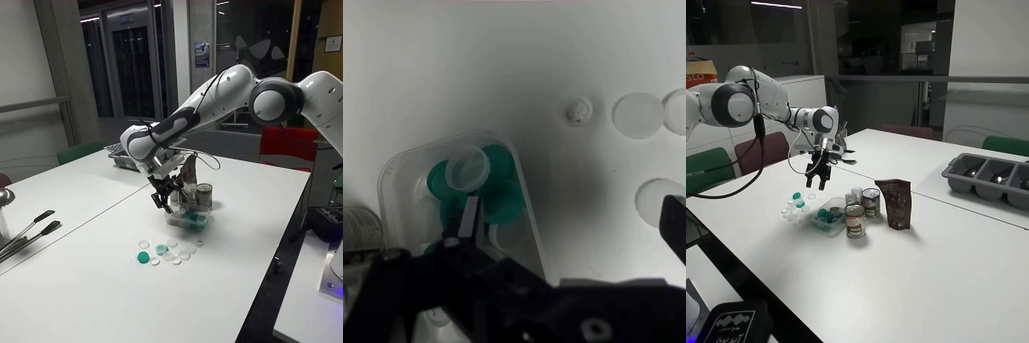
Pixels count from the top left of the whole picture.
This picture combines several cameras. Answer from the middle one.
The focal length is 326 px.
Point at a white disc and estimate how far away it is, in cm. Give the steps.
Location: (652, 197)
Opposite edges: (639, 214), (678, 183)
Size in pixels = √((678 - 639)² + (214 - 183)²) = 50 px
True size ≈ 4.1 cm
Depth = focal length × true size / size in pixels = 326 × 4.1 / 50 = 26.7 cm
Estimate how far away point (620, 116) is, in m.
0.284
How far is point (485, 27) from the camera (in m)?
0.330
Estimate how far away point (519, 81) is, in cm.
31.2
